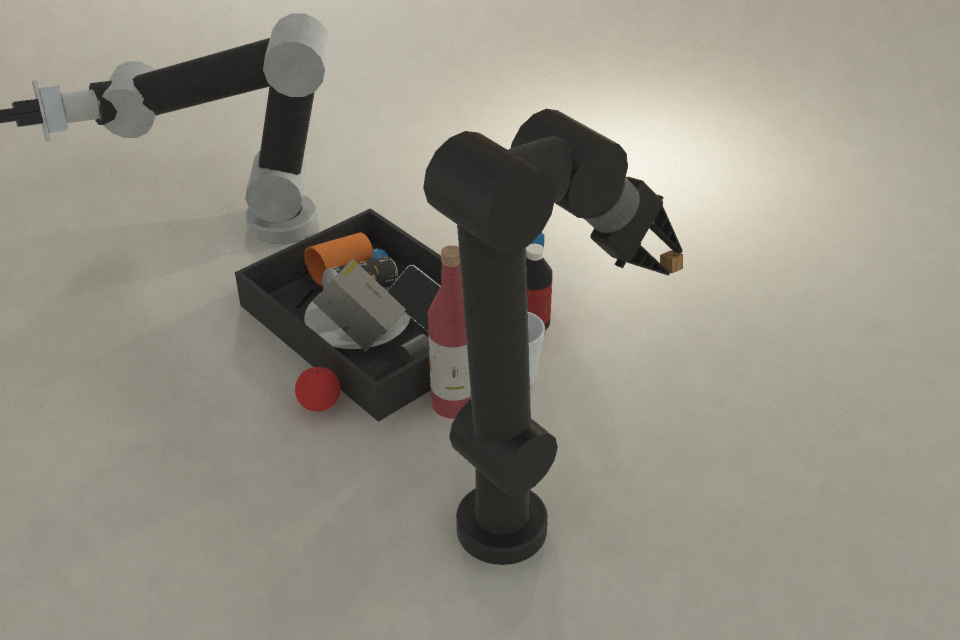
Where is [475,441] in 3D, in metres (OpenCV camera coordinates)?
(-0.006, 0.159, 1.458)

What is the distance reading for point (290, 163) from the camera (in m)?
2.074

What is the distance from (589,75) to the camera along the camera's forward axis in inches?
105.97

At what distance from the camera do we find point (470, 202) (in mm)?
1172

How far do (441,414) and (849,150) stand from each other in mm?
1189

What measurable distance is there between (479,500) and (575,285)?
2.058 ft

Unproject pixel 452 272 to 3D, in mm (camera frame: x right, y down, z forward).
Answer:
(-40, -69, 1625)

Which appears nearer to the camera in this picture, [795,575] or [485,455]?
[485,455]

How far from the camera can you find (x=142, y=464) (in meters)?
1.705

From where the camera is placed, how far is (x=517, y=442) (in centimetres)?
142.6

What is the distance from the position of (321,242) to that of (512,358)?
2.655 ft

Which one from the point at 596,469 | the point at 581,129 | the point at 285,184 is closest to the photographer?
the point at 581,129

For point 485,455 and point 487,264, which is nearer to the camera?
point 487,264

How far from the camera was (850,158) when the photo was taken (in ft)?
7.852

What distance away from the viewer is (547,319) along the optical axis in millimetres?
1941

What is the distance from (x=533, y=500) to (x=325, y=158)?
1.080m

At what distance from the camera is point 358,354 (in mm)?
1897
